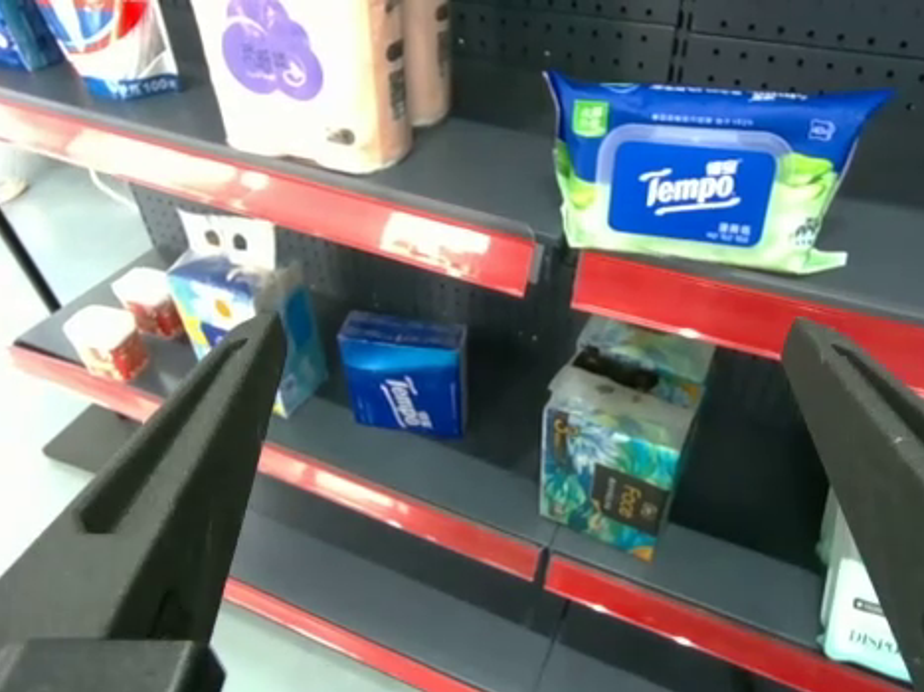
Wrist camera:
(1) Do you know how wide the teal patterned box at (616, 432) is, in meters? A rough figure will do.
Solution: 0.13 metres.
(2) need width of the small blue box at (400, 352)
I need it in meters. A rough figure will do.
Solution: 0.14 metres.
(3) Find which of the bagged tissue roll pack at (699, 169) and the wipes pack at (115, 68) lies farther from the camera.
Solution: The wipes pack.
